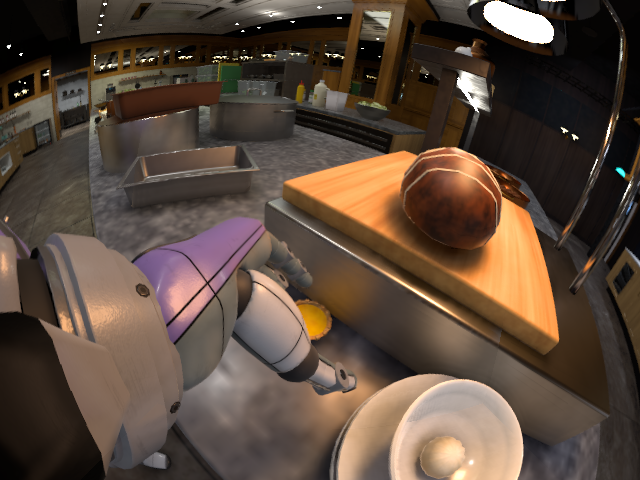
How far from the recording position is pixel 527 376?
5.36 inches

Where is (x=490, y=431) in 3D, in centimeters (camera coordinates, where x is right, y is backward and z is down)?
(14.3, -12.0, 16.1)

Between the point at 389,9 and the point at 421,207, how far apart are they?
13.305 feet

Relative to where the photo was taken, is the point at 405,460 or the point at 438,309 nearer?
the point at 405,460

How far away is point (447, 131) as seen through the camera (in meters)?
4.876

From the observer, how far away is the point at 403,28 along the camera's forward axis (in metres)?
2.411

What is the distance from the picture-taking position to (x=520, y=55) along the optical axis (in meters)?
2.850

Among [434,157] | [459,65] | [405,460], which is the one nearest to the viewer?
[405,460]

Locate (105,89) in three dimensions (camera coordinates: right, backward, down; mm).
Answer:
(-6896, -4446, -4839)

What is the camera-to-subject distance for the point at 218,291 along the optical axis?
6.8cm

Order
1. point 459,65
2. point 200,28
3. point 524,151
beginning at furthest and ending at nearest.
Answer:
point 200,28 > point 524,151 > point 459,65

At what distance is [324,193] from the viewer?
263 mm

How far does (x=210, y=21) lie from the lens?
4.380m

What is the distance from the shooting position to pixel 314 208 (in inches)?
10.16

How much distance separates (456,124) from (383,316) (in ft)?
20.152

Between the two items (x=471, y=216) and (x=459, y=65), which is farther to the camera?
(x=459, y=65)

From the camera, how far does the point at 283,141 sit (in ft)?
2.933

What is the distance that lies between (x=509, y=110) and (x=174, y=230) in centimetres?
627.0

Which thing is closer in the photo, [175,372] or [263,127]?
[175,372]

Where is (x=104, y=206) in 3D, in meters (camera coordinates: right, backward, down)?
(-0.481, -0.384, -0.075)

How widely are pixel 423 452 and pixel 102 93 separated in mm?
10075

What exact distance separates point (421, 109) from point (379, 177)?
617.1cm

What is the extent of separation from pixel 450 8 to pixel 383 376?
15.657ft
